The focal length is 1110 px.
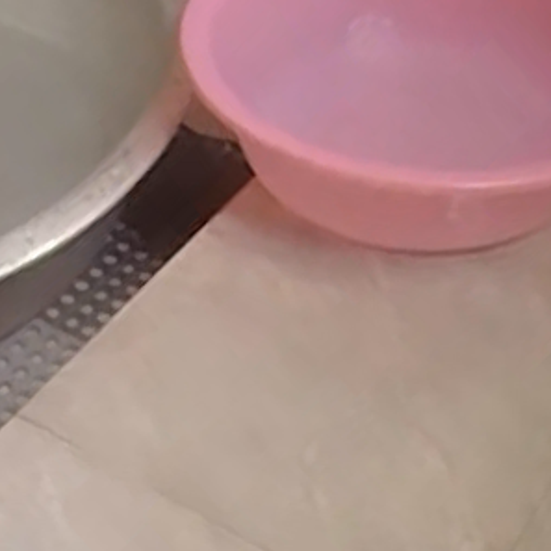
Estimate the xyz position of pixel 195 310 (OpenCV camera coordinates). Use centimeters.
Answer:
(-5.3, 2.4, 73.9)

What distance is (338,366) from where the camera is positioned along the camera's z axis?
69.9 centimetres

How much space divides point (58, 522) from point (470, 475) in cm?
23.6

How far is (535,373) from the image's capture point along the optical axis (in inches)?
27.25

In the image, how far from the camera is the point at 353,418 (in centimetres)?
66.6

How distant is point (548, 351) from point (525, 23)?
251 millimetres

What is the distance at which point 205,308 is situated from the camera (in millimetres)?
741

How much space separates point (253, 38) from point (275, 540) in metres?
0.373

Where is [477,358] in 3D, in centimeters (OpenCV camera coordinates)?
(12.8, 5.3, 70.5)

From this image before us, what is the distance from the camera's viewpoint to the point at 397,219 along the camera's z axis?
77.0 centimetres

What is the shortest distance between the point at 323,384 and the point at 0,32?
61.4 cm

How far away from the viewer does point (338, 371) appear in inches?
27.39

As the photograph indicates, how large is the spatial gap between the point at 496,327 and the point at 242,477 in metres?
0.202

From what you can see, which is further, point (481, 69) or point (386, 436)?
point (481, 69)

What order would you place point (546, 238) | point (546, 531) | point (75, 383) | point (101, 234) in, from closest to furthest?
1. point (546, 531)
2. point (75, 383)
3. point (546, 238)
4. point (101, 234)

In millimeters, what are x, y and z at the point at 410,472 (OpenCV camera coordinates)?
(78, 114, 637)

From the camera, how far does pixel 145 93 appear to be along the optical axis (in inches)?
40.55

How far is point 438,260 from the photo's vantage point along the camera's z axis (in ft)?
2.490

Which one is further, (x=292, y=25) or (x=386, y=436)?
(x=292, y=25)

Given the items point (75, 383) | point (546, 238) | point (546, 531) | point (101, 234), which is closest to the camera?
point (546, 531)

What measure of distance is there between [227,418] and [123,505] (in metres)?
0.088

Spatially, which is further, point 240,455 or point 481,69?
point 481,69

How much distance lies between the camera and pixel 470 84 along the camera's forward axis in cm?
80.0
